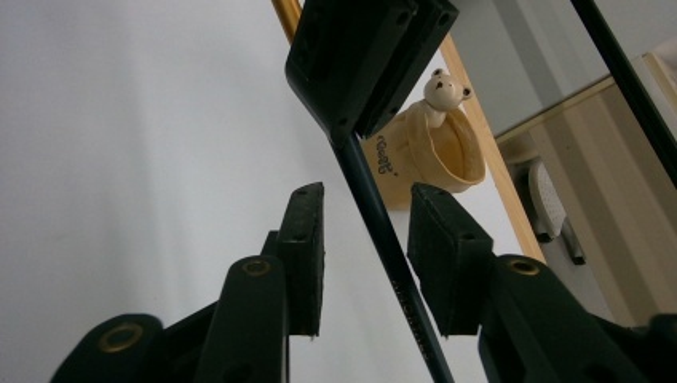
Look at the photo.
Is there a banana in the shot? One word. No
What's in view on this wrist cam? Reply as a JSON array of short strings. ["black gripper jaws", "long thin black rod", "black block-shaped part", "tan cup-like container", "small bear figure", "white surface", "wooden edge strip"]
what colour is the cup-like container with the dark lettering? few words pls Light tan / beige
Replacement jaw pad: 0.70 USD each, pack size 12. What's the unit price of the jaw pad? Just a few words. 0.70 USD each
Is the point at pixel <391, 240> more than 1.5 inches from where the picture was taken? Yep
